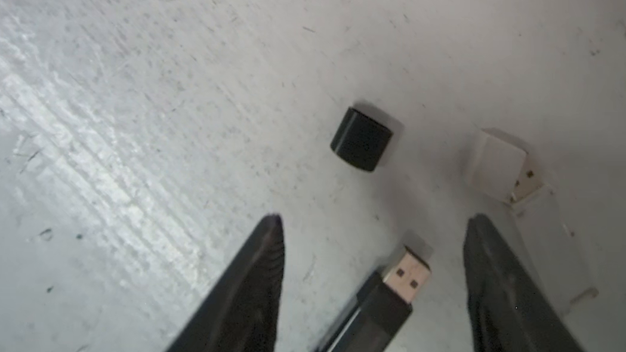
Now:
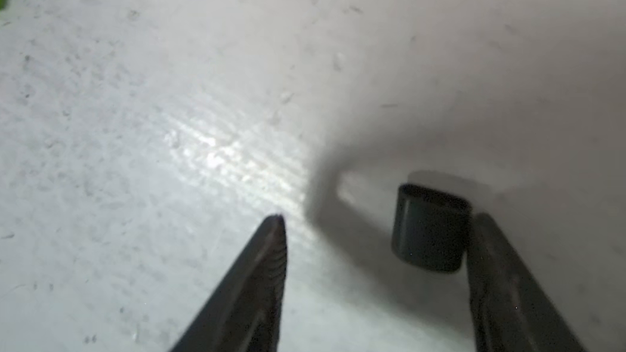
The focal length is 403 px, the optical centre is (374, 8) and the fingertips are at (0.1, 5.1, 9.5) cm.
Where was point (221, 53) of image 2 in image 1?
out of view
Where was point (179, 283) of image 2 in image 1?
[58, 91]
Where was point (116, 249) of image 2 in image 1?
[0, 40]
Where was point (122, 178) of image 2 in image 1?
out of view
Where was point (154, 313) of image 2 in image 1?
[14, 111]
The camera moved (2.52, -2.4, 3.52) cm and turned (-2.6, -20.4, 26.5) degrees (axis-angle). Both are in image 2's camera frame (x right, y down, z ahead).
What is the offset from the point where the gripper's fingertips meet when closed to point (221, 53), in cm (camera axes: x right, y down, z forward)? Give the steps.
In image 1: out of view, so can't triangulate
Depth by eye: about 10.9 cm
Right of the camera = (x - centre x) * depth / focal length = (221 - 374) * 10.9 / 403 = -4.1 cm
Down from the camera = (y - centre y) * depth / focal length = (53 - 8) * 10.9 / 403 = 1.2 cm
From the fingertips = (right, down, depth) - fingertips = (-4.1, 1.2, 10.9) - (0.1, 5.1, 9.5) = (-4.2, -3.9, 1.4) cm
Would the fingertips close on that exact spot? no
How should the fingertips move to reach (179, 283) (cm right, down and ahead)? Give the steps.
In image 1: (58, 91)
Lens distortion: small, but non-square pixels can throw off triangulation
Depth by eye: about 11.5 cm
Right of the camera: about -5.6 cm
Down from the camera: about 7.3 cm
From the fingertips = (right, down, depth) - fingertips = (-5.6, 7.3, 11.5) - (0.1, 5.1, 9.5) = (-5.7, 2.2, 2.0) cm
Would the fingertips close on that exact spot? no
